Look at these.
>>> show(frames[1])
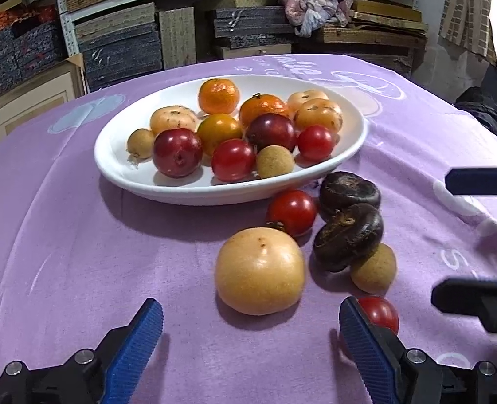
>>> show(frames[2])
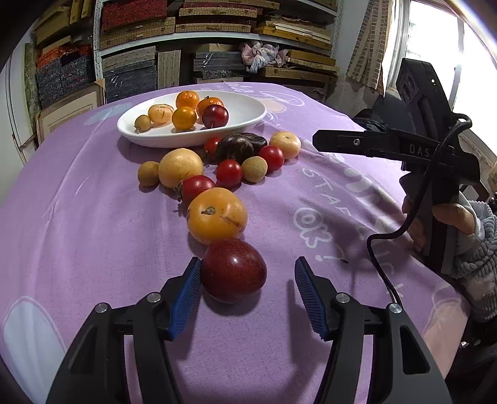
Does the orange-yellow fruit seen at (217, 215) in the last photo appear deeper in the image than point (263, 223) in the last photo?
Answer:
No.
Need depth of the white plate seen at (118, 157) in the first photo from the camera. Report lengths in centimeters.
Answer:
23.2 cm.
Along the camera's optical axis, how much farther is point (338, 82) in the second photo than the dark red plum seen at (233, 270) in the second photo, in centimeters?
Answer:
124.7 cm.
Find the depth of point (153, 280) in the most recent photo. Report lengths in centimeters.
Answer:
12.0 cm.
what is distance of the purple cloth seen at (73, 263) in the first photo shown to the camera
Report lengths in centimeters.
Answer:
16.6 cm.
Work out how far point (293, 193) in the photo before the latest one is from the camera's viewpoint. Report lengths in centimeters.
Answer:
16.4 cm.
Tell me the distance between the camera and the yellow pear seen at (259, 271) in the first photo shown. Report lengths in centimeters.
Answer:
11.7 cm.
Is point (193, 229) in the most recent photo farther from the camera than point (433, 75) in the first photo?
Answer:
No.
